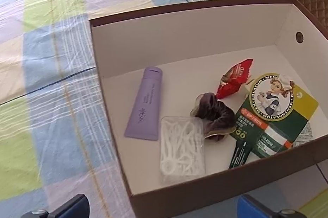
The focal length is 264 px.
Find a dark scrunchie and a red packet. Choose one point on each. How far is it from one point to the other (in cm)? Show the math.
Dark scrunchie: pixel (212, 114), depth ≈ 34.3 cm
Red packet: pixel (234, 77), depth ≈ 35.4 cm
Offset in the image plane ≈ 6.4 cm
Depth offset = 35.4 - 34.3 = 1.1 cm
Total distance = √(offset in the image plane² + depth offset²) = √(6.4² + 1.1²) = 6.5 cm
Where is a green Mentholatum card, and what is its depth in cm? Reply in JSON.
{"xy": [270, 114], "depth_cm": 33.1}
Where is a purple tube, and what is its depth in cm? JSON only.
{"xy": [144, 104], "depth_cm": 35.9}
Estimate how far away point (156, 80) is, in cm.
37.3
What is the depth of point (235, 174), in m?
0.222
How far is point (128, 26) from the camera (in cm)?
33.4
